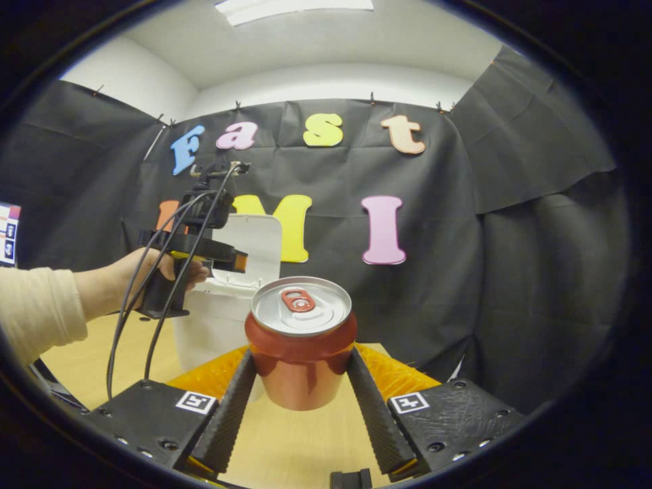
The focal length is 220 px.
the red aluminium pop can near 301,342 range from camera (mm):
90
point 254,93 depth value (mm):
1067
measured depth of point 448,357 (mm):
696
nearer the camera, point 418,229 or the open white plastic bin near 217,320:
open white plastic bin near 217,320
